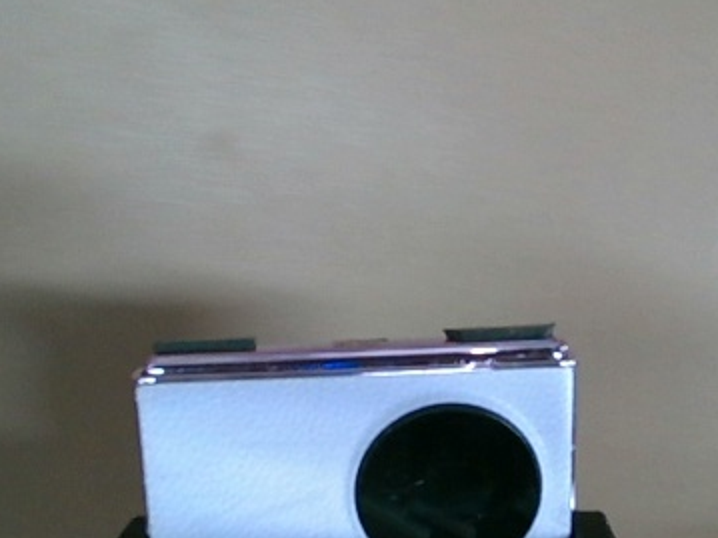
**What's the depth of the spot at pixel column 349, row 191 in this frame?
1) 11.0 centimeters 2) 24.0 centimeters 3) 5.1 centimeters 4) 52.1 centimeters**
2)

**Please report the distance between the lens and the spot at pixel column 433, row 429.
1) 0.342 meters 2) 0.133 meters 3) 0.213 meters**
2)

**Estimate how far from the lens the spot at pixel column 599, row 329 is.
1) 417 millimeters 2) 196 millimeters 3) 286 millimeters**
3)

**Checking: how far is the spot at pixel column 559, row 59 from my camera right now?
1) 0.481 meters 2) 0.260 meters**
2)

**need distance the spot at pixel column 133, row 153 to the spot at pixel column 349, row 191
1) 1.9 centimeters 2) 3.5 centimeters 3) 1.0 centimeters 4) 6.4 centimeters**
4)

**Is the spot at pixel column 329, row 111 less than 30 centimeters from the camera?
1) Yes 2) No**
1)

